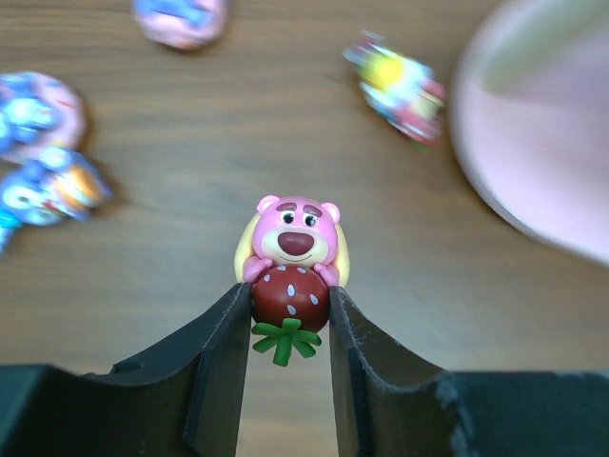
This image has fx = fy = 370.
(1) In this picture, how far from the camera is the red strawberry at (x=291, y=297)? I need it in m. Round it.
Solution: 0.13 m
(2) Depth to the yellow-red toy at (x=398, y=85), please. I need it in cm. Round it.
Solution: 23 cm
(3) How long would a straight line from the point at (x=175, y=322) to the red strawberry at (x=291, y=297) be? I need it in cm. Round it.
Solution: 16 cm
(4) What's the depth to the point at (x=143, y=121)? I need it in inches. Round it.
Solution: 10 in
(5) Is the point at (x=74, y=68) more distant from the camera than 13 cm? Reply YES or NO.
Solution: YES
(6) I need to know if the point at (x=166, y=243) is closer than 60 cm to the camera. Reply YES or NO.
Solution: YES
